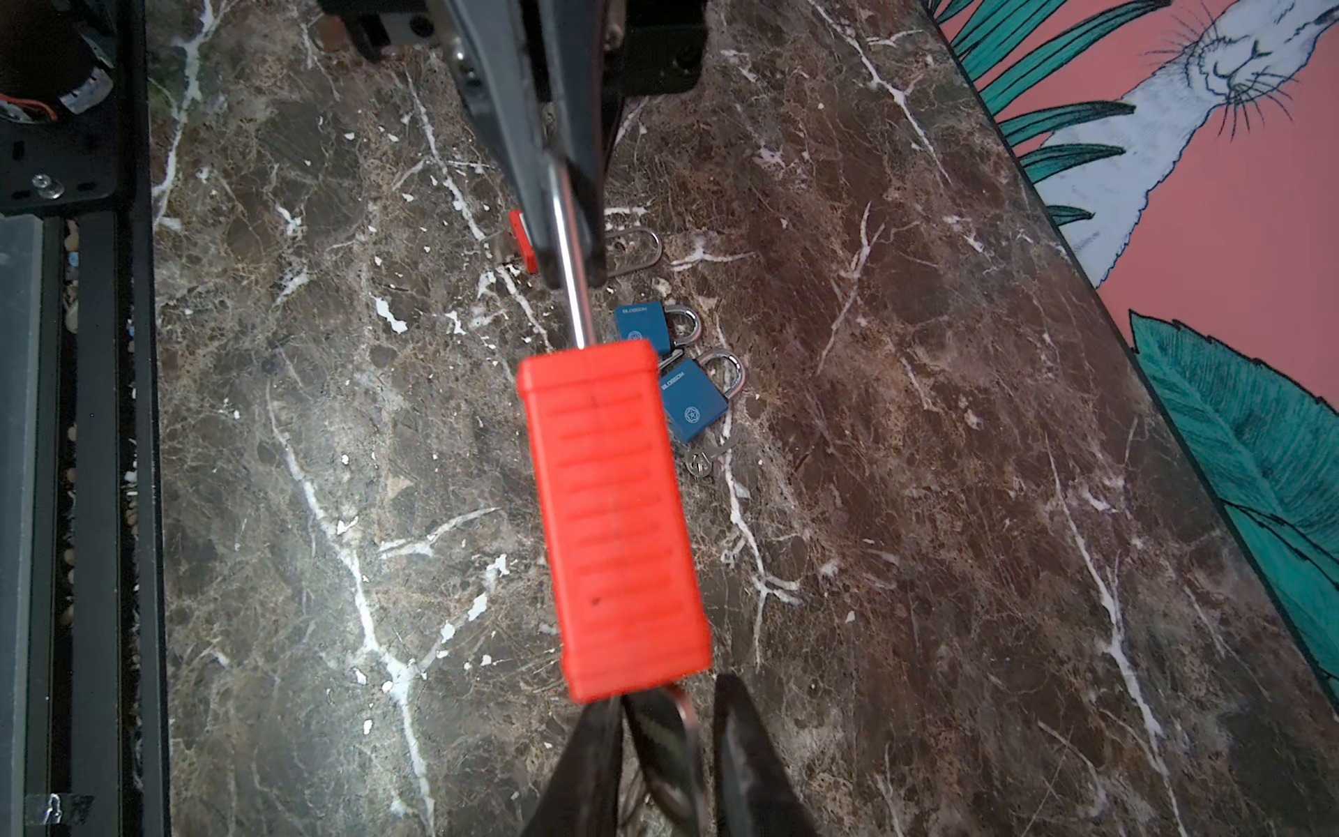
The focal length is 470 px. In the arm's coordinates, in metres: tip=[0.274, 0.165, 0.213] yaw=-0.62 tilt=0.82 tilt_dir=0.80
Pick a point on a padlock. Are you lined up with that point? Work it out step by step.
Padlock: at (616, 522)
Spot straight below the gripper: (658, 700)
Gap right in the picture: about -0.012 m
Gap up in the picture: about 0.027 m
Picture right, in the arm's axes = (cos(yaw), sin(yaw)) = (cos(-0.62), sin(-0.62)) = (0.814, -0.581)
Picture up, in the arm's axes = (-sin(yaw), cos(yaw)) = (0.581, 0.814)
Move = gap right * picture right + gap up * picture up = -0.012 * (0.814, -0.581) + 0.027 * (0.581, 0.814) = (0.006, 0.029) m
Target = tip + move = (0.274, 0.165) + (0.006, 0.029) = (0.280, 0.194) m
Distance to move = sqrt(0.006^2 + 0.029^2) = 0.030 m
Lined up (within 0.02 m)? 0.030 >= 0.02, so no
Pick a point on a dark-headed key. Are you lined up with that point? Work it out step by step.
Dark-headed key: at (667, 731)
Spot straight below the gripper: (658, 700)
Gap right in the picture: about -0.002 m
Gap up in the picture: about 0.000 m
Picture right, in the arm's axes = (cos(yaw), sin(yaw)) = (cos(-0.62), sin(-0.62)) = (0.814, -0.581)
Picture up, in the arm's axes = (-sin(yaw), cos(yaw)) = (0.581, 0.814)
Move = gap right * picture right + gap up * picture up = -0.002 * (0.814, -0.581) + 0.000 * (0.581, 0.814) = (-0.002, 0.001) m
Target = tip + move = (0.274, 0.165) + (-0.002, 0.001) = (0.272, 0.166) m
Distance to move = sqrt((-0.002)^2 + 0.001^2) = 0.002 m
Lined up (within 0.02 m)? 0.002 < 0.02, so yes
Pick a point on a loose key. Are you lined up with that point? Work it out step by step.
Loose key: at (699, 461)
Spot straight below the gripper: (658, 700)
Gap right in the picture: about 0.061 m
Gap up in the picture: about 0.105 m
Picture right, in the arm's axes = (cos(yaw), sin(yaw)) = (cos(-0.62), sin(-0.62)) = (0.814, -0.581)
Picture up, in the arm's axes = (-sin(yaw), cos(yaw)) = (0.581, 0.814)
Move = gap right * picture right + gap up * picture up = 0.061 * (0.814, -0.581) + 0.105 * (0.581, 0.814) = (0.111, 0.050) m
Target = tip + move = (0.274, 0.165) + (0.111, 0.050) = (0.385, 0.215) m
Distance to move = sqrt(0.111^2 + 0.050^2) = 0.122 m
Lined up (within 0.02 m)? 0.122 >= 0.02, so no
